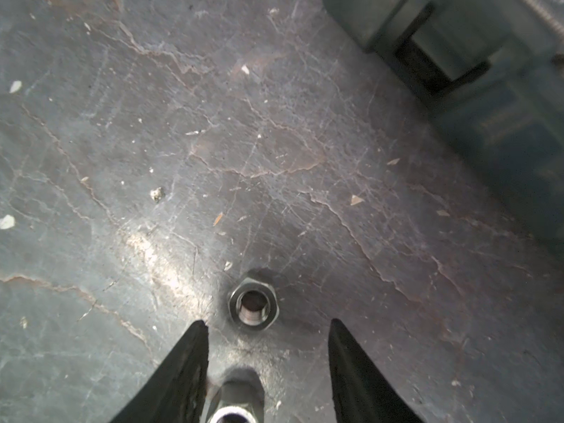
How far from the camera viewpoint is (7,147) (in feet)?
0.336

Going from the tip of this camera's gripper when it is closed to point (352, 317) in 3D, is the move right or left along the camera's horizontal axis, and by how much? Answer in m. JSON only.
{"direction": "right", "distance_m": 0.041}

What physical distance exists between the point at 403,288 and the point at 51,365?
175 mm

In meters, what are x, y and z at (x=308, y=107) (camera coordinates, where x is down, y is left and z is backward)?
(-0.046, -0.012, -0.110)

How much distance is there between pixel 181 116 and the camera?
0.350 feet

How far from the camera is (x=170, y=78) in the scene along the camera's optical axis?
10.5 centimetres

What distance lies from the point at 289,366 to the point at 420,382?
6.5 centimetres

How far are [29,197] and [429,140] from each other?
0.191m

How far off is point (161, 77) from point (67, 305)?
11.2 centimetres

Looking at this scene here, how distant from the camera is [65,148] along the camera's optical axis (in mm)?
104

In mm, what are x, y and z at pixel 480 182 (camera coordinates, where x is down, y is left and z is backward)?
(-13, -94, -118)

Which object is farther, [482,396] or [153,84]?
[482,396]

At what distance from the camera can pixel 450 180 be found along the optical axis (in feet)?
0.384

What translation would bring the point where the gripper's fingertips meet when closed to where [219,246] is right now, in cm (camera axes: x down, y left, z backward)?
(-3.2, 2.3, -1.6)

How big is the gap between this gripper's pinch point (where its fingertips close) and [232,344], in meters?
0.030

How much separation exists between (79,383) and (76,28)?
159 millimetres

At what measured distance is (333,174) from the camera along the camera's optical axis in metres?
0.113

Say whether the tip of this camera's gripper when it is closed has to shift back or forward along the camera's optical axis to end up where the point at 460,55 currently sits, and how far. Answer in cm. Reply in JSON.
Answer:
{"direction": "back", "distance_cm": 2.2}

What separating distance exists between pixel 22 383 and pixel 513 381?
0.241 metres

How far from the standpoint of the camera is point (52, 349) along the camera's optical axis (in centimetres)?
11.1

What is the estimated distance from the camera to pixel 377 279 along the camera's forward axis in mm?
118

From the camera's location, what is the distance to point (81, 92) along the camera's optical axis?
0.103 m

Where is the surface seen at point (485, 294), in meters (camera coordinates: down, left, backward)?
(0.037, -0.098, -0.122)

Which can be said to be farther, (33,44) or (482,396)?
(482,396)
